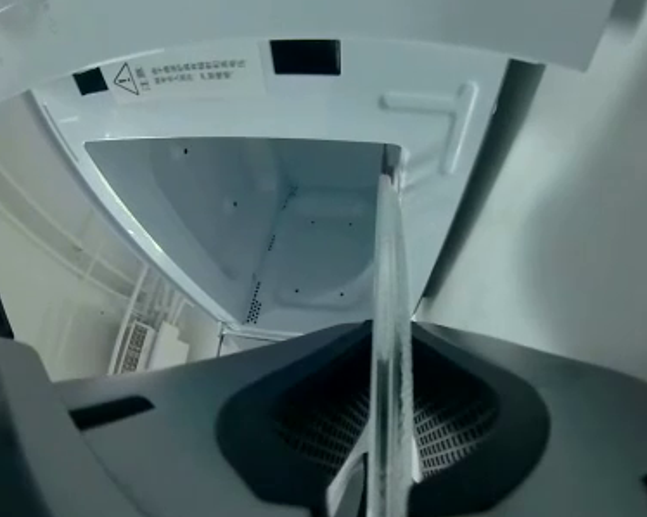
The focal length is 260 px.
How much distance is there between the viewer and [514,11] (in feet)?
0.077

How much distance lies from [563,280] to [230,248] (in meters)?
0.330

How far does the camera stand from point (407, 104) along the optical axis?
0.074 meters

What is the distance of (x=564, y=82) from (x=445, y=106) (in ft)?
0.143

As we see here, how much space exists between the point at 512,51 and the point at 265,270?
392 millimetres

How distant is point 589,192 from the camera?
5.0 centimetres

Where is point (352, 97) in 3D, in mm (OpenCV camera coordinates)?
(8, -53, 76)

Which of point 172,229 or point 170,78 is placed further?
point 172,229

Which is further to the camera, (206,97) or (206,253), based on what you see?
(206,253)

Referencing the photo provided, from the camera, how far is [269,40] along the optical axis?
0.064 meters

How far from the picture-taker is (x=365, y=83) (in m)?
0.071

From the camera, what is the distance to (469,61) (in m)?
0.056

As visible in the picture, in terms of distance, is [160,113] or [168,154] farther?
[168,154]

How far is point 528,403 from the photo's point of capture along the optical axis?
51mm

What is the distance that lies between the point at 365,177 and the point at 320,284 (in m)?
0.199

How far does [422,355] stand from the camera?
94 millimetres

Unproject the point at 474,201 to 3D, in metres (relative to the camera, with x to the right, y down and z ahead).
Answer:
(0.088, -0.032, 0.133)
